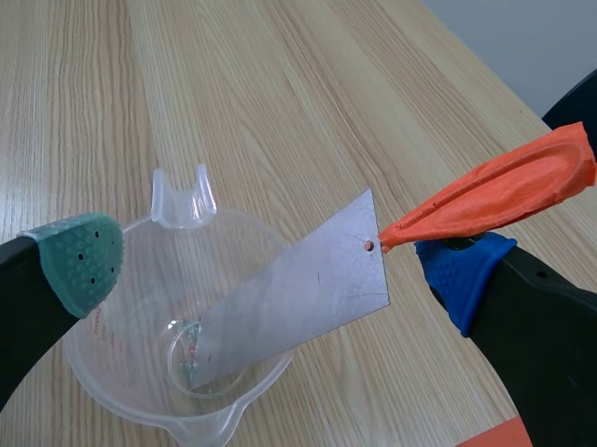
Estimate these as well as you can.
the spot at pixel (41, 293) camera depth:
0.083 metres
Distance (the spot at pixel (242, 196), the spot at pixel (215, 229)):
0.037 metres
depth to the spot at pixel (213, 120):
0.339 metres
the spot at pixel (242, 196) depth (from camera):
0.296 metres
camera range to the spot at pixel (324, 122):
0.360 metres
